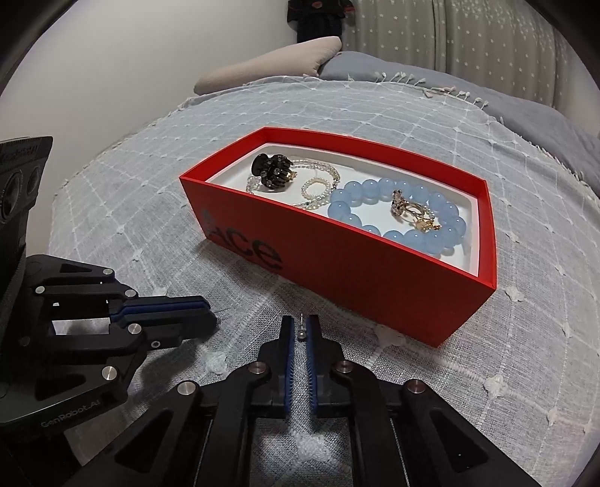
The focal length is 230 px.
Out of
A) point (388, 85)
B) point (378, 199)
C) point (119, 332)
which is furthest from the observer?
point (388, 85)

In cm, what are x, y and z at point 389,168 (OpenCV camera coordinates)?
(5.9, -6.4, 13.7)

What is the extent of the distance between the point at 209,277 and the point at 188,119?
1.921 feet

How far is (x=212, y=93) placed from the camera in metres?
0.621

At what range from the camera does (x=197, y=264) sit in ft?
0.512

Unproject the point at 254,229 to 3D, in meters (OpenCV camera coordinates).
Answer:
(-0.025, -0.019, 0.121)

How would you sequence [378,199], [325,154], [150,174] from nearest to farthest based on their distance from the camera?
1. [378,199]
2. [325,154]
3. [150,174]

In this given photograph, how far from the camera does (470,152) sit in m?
0.244

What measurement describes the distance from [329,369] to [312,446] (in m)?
0.043

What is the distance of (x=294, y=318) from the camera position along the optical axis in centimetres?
12.5

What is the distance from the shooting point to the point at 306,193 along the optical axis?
136 millimetres

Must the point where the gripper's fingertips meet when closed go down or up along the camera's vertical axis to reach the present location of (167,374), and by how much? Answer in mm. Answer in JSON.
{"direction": "down", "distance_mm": 27}

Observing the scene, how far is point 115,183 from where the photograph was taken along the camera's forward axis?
0.305 m

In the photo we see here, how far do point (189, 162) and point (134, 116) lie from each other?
906mm

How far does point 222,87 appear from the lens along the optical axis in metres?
0.699

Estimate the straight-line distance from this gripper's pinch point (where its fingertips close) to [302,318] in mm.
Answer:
9

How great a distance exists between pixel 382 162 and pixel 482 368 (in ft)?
0.473

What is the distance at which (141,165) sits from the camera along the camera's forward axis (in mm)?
325

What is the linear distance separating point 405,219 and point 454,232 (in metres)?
0.027

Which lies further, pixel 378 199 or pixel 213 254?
pixel 213 254

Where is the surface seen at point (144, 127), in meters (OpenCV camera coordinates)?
(-0.576, -0.507, 0.595)

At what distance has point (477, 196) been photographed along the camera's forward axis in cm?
11.2

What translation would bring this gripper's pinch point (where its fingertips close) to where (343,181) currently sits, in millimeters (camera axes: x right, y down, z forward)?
(26, -89, 11)

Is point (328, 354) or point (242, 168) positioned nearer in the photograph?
point (328, 354)

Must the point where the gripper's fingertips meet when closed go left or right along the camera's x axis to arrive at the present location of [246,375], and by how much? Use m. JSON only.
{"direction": "left", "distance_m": 0.021}

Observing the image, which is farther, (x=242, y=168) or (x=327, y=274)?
(x=242, y=168)
